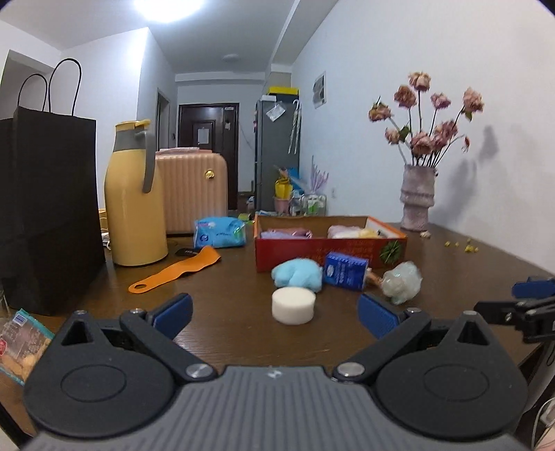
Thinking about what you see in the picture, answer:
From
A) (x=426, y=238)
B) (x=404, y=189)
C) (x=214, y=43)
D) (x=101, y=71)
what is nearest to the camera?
(x=426, y=238)

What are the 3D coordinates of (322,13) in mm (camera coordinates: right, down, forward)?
(463, -2179, 1867)

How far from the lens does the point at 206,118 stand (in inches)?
178.26

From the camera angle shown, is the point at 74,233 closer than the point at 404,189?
Yes

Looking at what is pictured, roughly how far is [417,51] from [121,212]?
55.84 inches

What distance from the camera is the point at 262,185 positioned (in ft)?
10.969

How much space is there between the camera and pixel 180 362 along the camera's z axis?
6.2cm

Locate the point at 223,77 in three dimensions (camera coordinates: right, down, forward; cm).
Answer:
(-97.0, -285.5, 413.1)

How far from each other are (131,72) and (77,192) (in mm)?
2851

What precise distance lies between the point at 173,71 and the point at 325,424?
16.827 feet

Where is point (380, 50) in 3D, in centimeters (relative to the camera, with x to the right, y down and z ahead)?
(65.1, -113.0, 123.0)

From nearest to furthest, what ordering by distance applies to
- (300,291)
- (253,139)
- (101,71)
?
(300,291) → (101,71) → (253,139)

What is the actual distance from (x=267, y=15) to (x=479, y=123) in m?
2.688

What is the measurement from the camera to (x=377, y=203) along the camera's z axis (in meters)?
1.539

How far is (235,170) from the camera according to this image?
4.879m

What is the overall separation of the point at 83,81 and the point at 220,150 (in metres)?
2.948

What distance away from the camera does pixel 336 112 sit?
2033mm

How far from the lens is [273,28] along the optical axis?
252.7cm

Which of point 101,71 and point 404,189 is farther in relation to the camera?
point 101,71

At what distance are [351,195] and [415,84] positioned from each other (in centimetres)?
127.4

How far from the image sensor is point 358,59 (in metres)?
1.515

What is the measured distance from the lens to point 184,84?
422.3 cm

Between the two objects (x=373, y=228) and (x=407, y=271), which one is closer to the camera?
(x=407, y=271)
